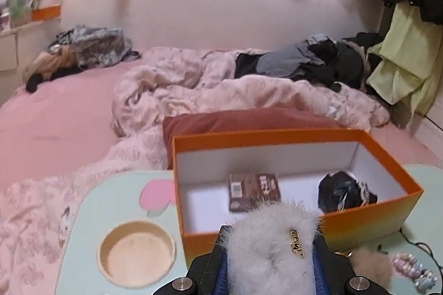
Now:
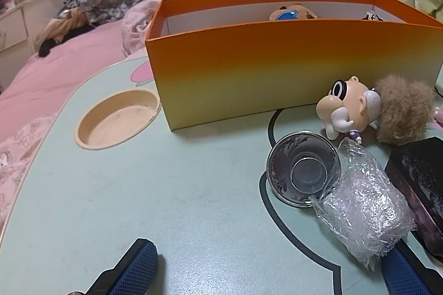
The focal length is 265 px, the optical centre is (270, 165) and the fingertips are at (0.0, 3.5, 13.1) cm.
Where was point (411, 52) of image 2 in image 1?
[385, 217]
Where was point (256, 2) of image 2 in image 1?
[260, 145]
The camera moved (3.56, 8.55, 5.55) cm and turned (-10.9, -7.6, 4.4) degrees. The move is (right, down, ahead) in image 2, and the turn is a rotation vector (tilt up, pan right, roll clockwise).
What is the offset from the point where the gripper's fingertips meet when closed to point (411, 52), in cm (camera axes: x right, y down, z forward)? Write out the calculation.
Match in image 1: (385, 217)
Lens distortion: too large to triangulate
Estimated depth ≈ 17.2 cm
Right of the camera ≈ 11.0 cm
Down from the camera ≈ -8.8 cm
Offset = (right, down, depth) - fingertips = (11.0, -8.8, 17.2) - (0.0, 3.5, 13.1) = (11.0, -12.3, 4.1) cm
Would closing now pinch that exact spot? no
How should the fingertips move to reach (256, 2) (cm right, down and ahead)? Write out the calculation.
Match in image 1: (260, 145)
Lens distortion: too large to triangulate
Estimated depth ≈ 23.0 cm
Right of the camera ≈ -1.3 cm
Down from the camera ≈ -16.4 cm
Offset = (right, down, depth) - fingertips = (-1.3, -16.4, 23.0) - (0.0, 3.5, 13.1) = (-1.3, -19.9, 9.9) cm
Would closing now pinch that exact spot? no
